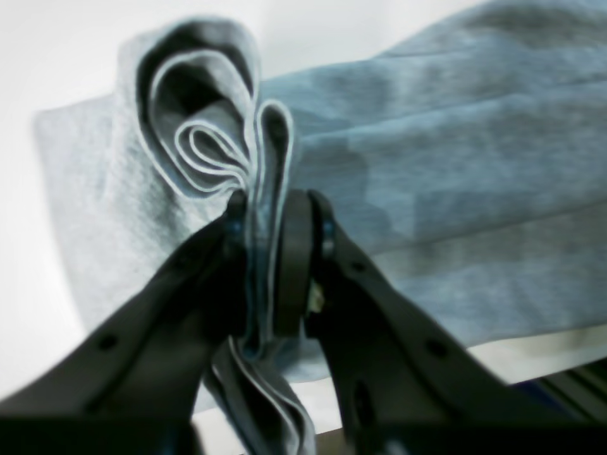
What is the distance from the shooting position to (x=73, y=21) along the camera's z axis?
0.190 m

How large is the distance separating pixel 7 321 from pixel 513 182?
12.86 inches

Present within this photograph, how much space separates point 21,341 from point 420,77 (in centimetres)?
30.6

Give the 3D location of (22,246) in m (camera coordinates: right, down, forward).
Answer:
(-0.186, 0.012, 0.214)

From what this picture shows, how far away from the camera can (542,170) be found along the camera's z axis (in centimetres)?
17.4

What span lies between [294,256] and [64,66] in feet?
0.653

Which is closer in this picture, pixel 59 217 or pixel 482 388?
pixel 482 388

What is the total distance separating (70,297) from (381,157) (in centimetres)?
21.6

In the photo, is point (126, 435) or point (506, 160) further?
point (506, 160)

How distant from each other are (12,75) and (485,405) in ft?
0.902

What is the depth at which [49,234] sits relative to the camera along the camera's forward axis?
0.693 feet

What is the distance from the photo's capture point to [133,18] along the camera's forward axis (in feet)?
0.624

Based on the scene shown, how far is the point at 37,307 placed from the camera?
0.223 meters

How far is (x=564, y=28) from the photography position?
6.99 inches

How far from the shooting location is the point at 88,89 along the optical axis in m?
0.196

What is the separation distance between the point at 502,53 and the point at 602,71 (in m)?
0.052

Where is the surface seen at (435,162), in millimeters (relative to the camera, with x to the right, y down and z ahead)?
(63, -32, 171)

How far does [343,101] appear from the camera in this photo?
6.78 inches

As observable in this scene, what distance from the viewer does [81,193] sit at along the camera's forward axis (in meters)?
0.200

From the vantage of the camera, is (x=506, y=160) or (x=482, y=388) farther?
(x=506, y=160)

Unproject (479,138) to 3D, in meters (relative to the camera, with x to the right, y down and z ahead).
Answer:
(0.084, -0.043, 0.172)
